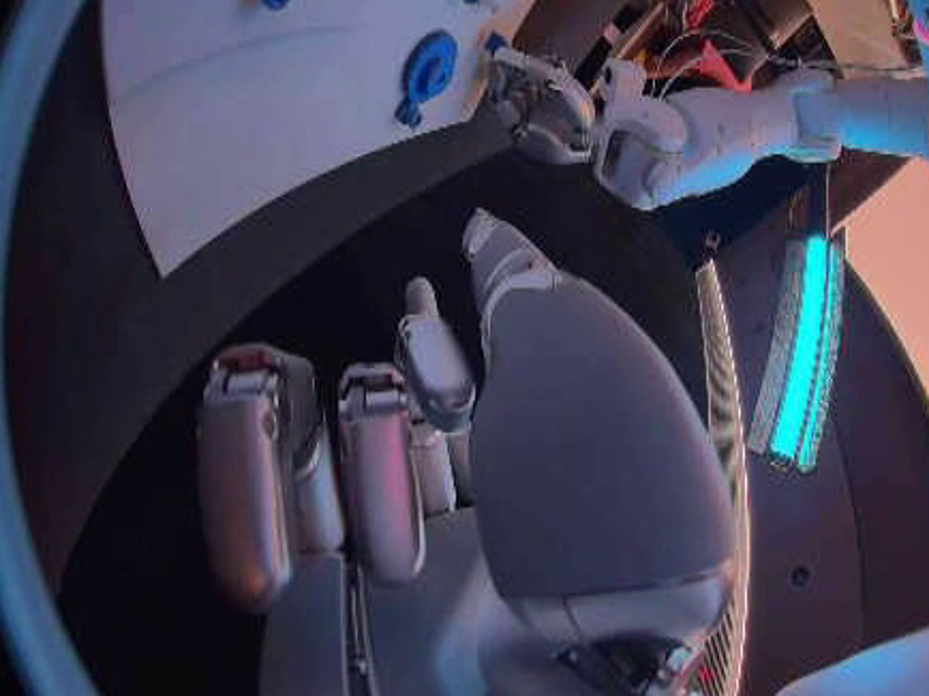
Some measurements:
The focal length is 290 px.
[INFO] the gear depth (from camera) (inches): 8.2
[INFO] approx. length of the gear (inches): 3.1
